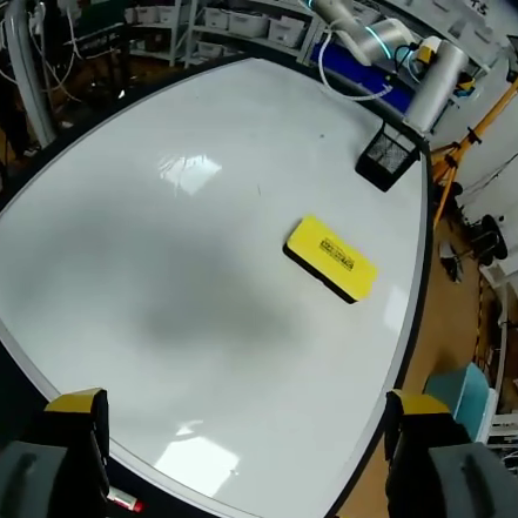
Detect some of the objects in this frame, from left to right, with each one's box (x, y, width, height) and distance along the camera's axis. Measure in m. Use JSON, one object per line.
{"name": "yellow whiteboard eraser", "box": [283, 216, 94, 87], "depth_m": 0.260}
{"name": "black mesh pen holder", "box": [355, 122, 64, 69], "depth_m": 0.324}

